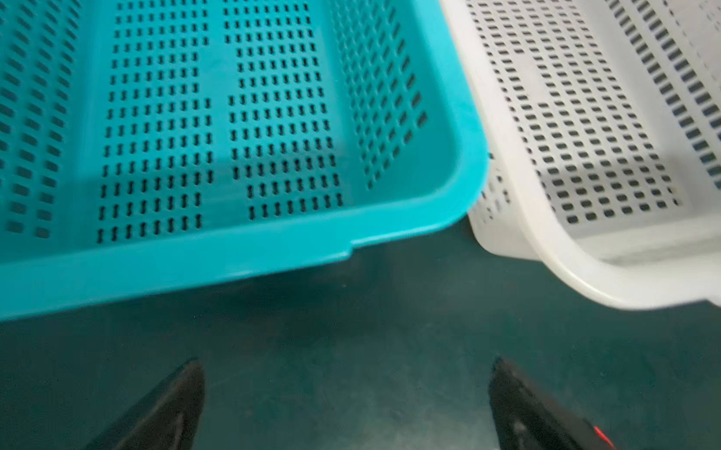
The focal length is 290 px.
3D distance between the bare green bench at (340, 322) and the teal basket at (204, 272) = 4.6 inches
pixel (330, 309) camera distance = 7.6 inches
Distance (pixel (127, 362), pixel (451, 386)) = 7.8 inches
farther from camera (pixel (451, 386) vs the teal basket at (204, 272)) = Pixel (451, 386)
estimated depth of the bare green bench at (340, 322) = 7.6 inches
